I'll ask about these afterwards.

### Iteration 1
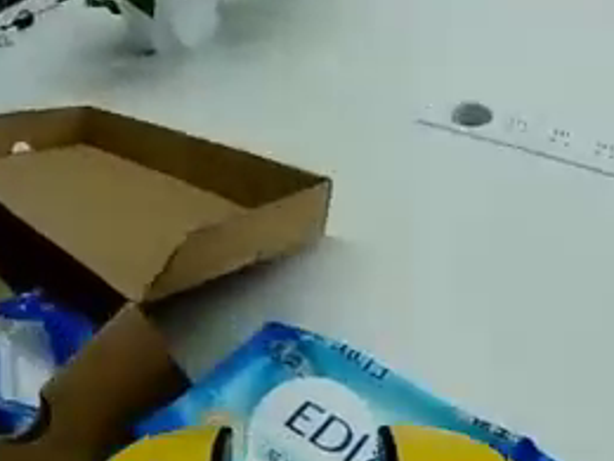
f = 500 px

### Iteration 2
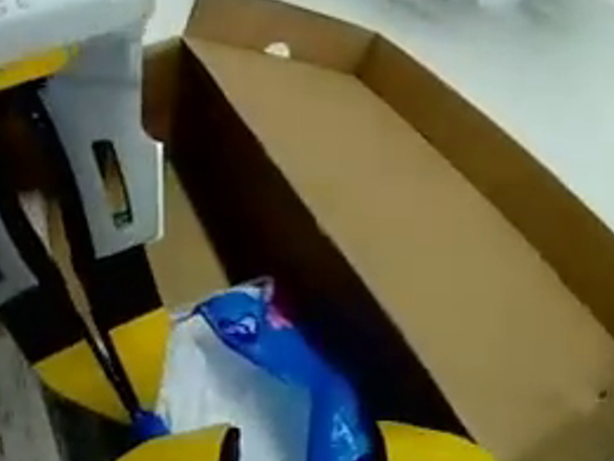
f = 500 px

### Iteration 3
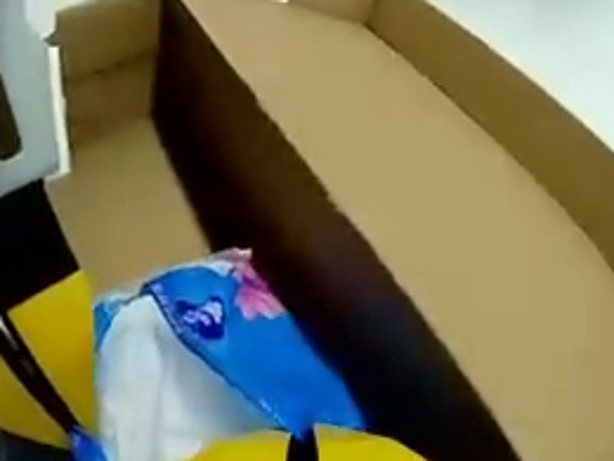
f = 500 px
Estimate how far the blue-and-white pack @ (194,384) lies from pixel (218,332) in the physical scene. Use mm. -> 18
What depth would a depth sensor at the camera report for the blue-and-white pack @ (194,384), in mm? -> 142
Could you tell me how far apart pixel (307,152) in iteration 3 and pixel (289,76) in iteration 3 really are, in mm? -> 56
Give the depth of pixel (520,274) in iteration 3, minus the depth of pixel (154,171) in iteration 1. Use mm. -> -264
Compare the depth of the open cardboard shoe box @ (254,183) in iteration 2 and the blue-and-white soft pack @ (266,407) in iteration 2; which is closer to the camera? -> blue-and-white soft pack
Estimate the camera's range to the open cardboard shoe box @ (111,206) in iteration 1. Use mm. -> 332
